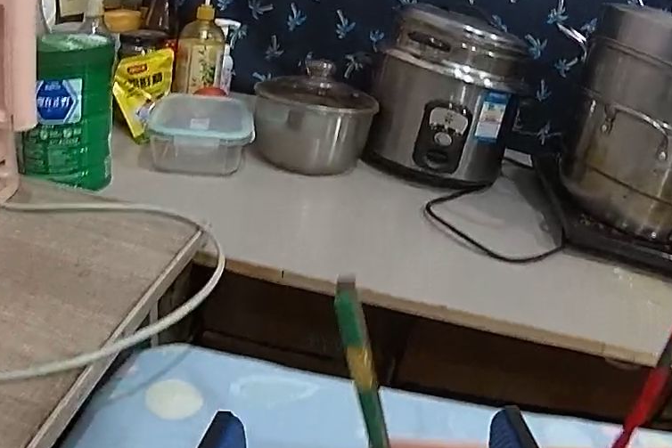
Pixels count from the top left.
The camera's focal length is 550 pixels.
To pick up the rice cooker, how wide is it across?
22.0 cm

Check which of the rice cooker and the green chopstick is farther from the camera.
The rice cooker

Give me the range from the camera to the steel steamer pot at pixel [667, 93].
62.6 cm

